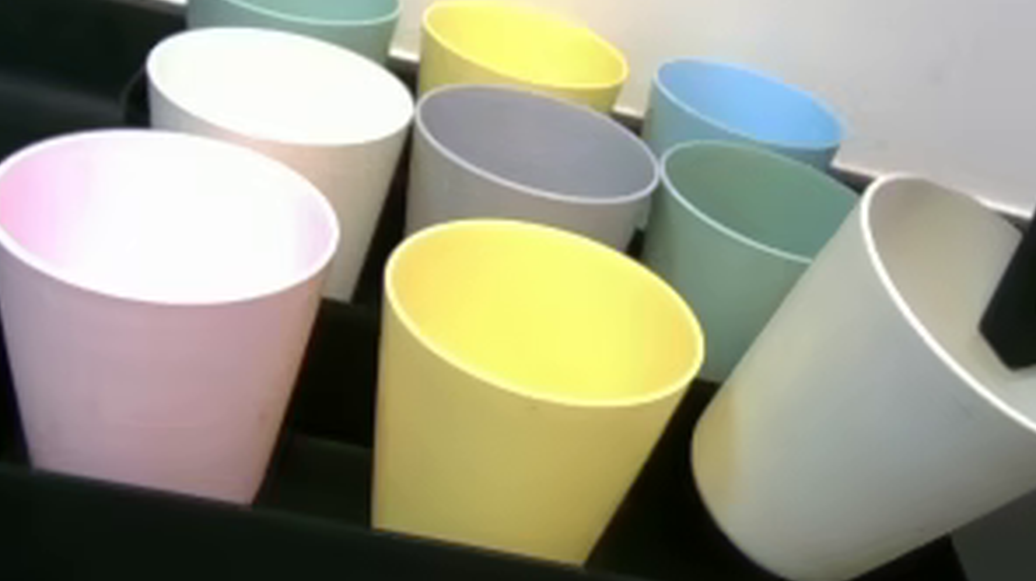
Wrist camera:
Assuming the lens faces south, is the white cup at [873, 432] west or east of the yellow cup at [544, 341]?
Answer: west
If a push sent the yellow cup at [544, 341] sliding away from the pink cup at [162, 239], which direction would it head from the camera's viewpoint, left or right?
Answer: right
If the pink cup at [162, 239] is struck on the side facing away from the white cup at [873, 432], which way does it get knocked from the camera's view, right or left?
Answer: right
